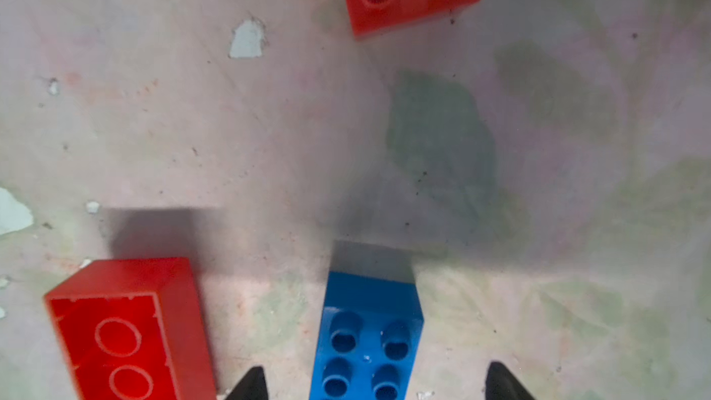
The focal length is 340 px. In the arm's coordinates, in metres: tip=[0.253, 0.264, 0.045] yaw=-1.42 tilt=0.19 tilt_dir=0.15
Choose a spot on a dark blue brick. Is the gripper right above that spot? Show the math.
Dark blue brick: at (364, 357)
Going straight down, the gripper lands at: (370, 343)
Gap right in the image ~ -0.003 m
Gap up in the image ~ -0.005 m
Image right, in the arm's axes = (cos(yaw), sin(yaw)) = (cos(-1.42), sin(-1.42)) = (0.150, -0.989)
Image up, in the arm's axes = (-sin(yaw), cos(yaw)) = (0.989, 0.150)
Move = gap right * image right + gap up * image up = -0.003 * (0.150, -0.989) + (-0.005) * (0.989, 0.150) = (-0.005, 0.002) m
New position = tip + move = (0.253, 0.264) + (-0.005, 0.002) = (0.248, 0.266) m
Length of the move = sqrt((-0.005)**2 + 0.002**2) = 0.005 m
Lined up (within 0.02 m)? 0.005 < 0.02, so yes
